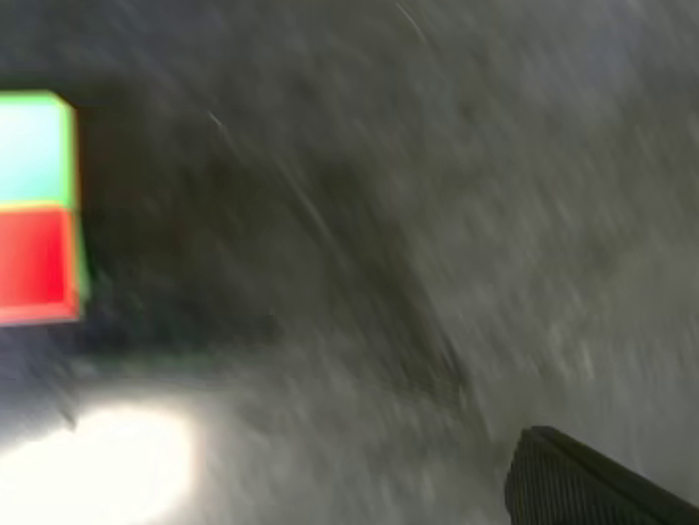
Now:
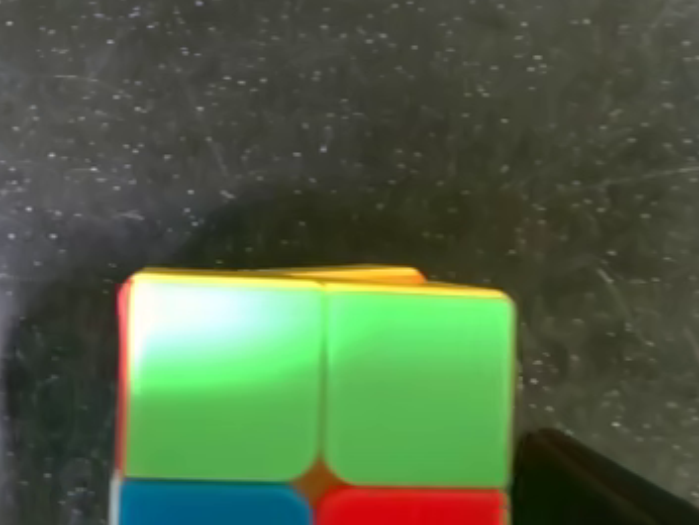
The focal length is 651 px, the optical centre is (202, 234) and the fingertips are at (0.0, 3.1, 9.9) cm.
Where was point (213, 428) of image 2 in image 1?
out of view
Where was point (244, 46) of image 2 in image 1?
out of view
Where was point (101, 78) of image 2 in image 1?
out of view
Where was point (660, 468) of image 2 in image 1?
[260, 241]
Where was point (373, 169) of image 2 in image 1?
[52, 60]
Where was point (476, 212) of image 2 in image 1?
[126, 86]
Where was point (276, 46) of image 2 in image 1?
out of view
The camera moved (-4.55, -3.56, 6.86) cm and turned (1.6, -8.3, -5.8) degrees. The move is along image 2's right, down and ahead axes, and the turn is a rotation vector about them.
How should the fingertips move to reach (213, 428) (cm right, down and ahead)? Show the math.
In image 1: out of view, so can't triangulate
Depth by eye: about 7.7 cm
Right of the camera = (x - centre x) * depth / focal length = (213 - 202) * 7.7 / 651 = 0.1 cm
Down from the camera = (y - centre y) * depth / focal length = (428 - 234) * 7.7 / 651 = 2.3 cm
Offset = (right, down, depth) - fingertips = (0.1, 2.3, 7.7) - (0.0, 3.1, 9.9) = (0.1, -0.8, -2.2) cm
Would closing now pinch that exact spot? maybe
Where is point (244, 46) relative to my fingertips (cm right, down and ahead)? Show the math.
In image 1: out of view, so can't triangulate
Depth by eye: about 13.2 cm
Right of the camera = (x - centre x) * depth / focal length = (244 - 202) * 13.2 / 651 = 0.9 cm
Down from the camera = (y - centre y) * depth / focal length = (46 - 234) * 13.2 / 651 = -3.8 cm
Offset = (right, down, depth) - fingertips = (0.9, -3.8, 13.2) - (0.0, 3.1, 9.9) = (0.9, -6.9, 3.3) cm
Would closing now pinch that exact spot? no
